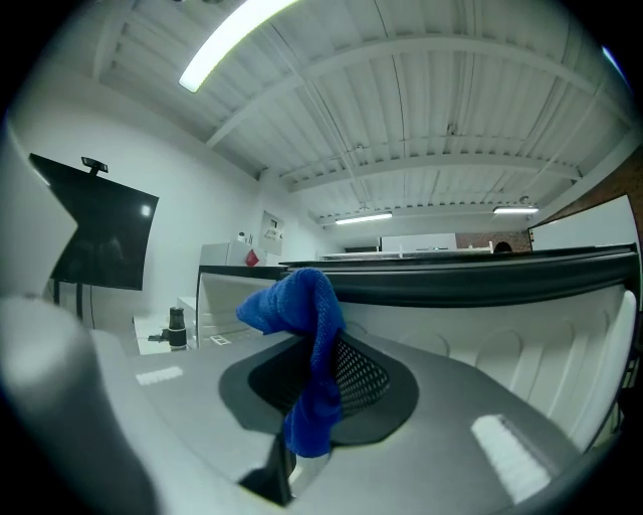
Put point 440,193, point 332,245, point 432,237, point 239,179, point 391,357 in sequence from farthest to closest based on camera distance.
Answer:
point 332,245
point 432,237
point 440,193
point 239,179
point 391,357

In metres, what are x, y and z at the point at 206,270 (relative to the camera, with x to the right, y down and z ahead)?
(-0.332, 0.043, 0.367)

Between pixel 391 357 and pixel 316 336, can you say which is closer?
pixel 391 357

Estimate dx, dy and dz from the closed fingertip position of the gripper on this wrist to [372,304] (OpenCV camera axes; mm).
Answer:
(43, -16, 0)

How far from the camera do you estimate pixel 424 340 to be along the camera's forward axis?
8.3 centimetres

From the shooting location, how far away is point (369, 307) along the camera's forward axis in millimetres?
109

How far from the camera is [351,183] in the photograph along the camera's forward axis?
2.48 metres

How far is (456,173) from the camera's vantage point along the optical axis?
175.1cm

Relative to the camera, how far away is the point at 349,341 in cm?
8.4

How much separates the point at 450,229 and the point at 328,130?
315.1 centimetres

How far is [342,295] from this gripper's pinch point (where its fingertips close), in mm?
32

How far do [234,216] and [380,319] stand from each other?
2202 mm

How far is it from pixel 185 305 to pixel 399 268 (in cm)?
101.8

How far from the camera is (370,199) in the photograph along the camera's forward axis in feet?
9.75

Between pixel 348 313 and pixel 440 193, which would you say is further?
pixel 440 193

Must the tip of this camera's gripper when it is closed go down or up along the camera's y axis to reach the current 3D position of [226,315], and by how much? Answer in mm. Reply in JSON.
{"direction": "down", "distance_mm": 150}

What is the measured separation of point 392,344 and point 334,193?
3062 mm

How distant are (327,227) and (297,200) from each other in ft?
4.51

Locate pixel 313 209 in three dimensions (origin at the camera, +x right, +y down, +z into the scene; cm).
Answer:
(-23.8, -109.5, 359.9)

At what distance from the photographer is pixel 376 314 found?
10.5 centimetres

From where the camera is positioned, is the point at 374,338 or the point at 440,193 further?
the point at 440,193

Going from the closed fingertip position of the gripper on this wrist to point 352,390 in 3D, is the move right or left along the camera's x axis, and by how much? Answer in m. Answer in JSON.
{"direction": "right", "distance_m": 0.024}

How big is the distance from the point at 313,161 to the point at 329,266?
2.42 m

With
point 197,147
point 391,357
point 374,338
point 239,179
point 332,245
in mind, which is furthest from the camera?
point 332,245

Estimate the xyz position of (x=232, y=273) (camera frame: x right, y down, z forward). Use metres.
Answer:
(-0.196, 0.039, 0.297)

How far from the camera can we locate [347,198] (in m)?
3.01

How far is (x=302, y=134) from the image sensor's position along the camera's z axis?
1.59 m
